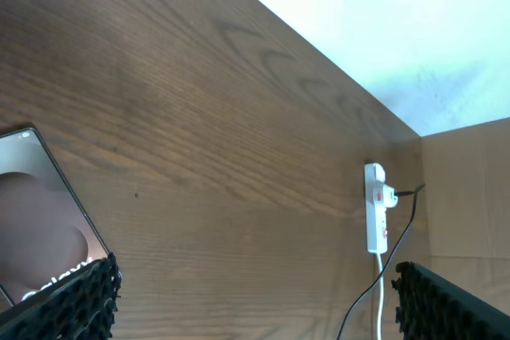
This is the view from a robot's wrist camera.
tool tip to the phone located at <31, 236>	0.254 m
